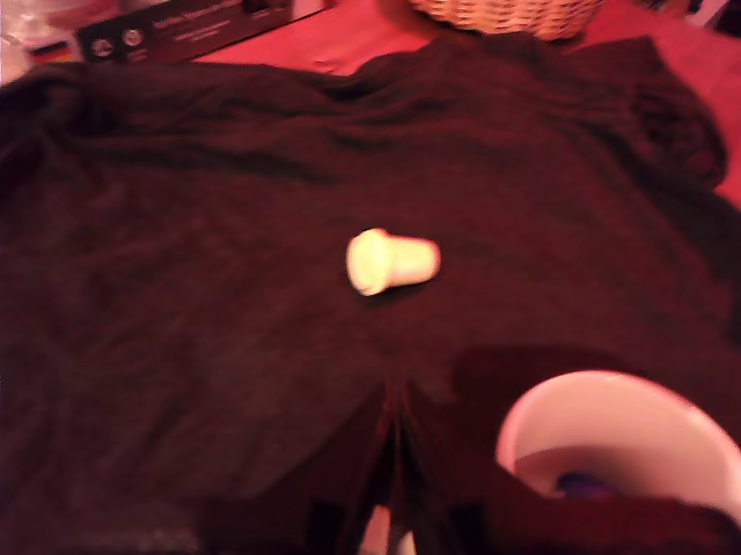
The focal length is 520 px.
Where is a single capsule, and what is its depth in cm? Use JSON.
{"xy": [391, 260], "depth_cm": 28.5}
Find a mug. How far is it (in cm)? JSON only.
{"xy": [621, 445], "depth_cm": 20.2}
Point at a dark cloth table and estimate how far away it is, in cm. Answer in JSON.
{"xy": [174, 289], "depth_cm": 29.2}
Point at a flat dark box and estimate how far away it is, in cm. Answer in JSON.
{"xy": [185, 29], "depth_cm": 43.5}
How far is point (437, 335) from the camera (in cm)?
28.7
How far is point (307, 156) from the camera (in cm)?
36.0
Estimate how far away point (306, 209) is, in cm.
34.3
